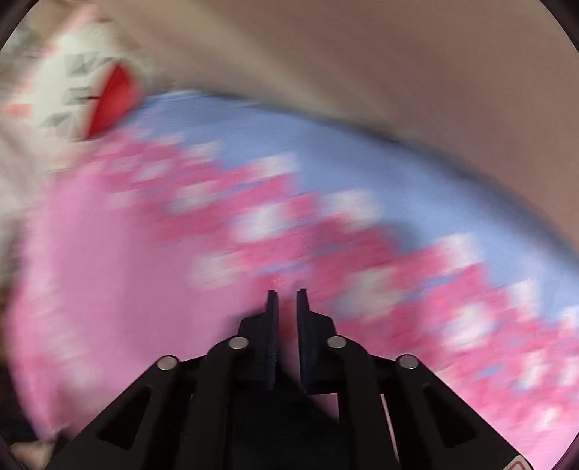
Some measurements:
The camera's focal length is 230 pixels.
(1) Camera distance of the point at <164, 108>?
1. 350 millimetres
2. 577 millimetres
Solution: 1.
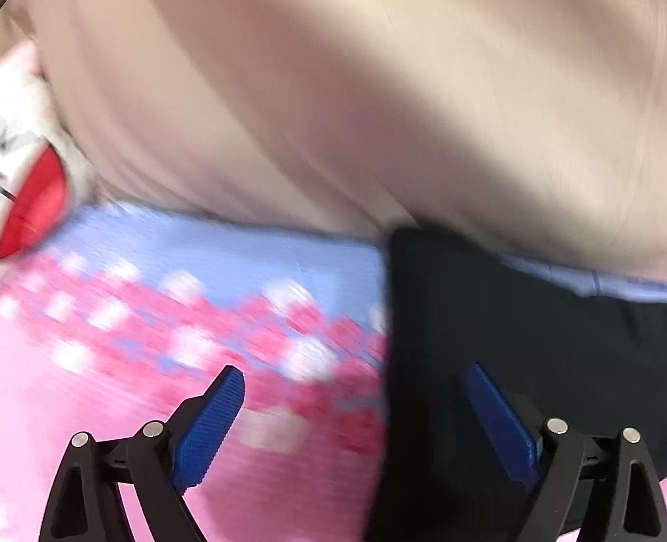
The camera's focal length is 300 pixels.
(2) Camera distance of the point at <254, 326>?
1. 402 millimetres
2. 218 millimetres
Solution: 2.
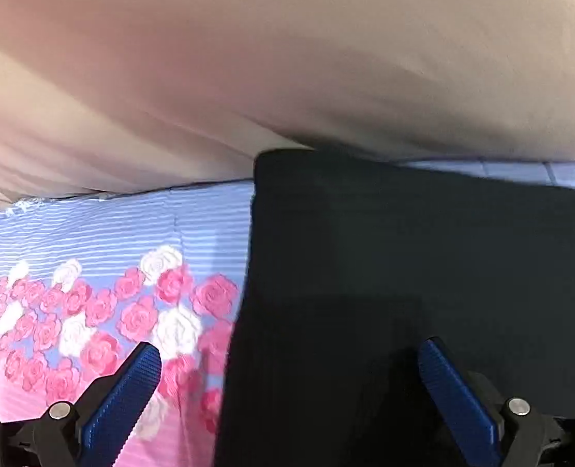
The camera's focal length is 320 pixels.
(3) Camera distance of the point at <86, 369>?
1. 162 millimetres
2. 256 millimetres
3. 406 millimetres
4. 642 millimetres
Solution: 1.
